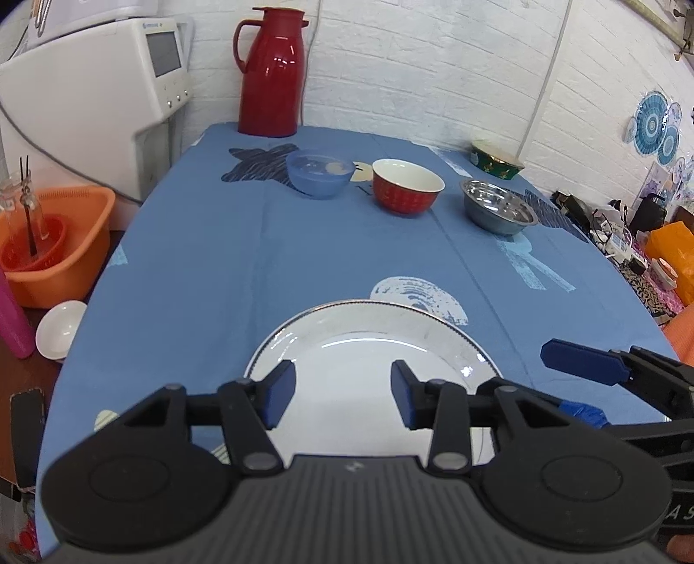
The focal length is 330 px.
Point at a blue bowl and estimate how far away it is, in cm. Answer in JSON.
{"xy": [319, 179], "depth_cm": 42.1}
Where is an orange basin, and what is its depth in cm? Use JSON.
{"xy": [85, 244], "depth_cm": 37.6}
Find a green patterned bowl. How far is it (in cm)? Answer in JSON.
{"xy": [496, 159], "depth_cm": 73.4}
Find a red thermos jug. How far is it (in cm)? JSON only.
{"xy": [270, 71], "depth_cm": 54.6}
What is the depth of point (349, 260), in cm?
35.9
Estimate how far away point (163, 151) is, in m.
0.651
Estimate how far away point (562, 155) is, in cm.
91.1
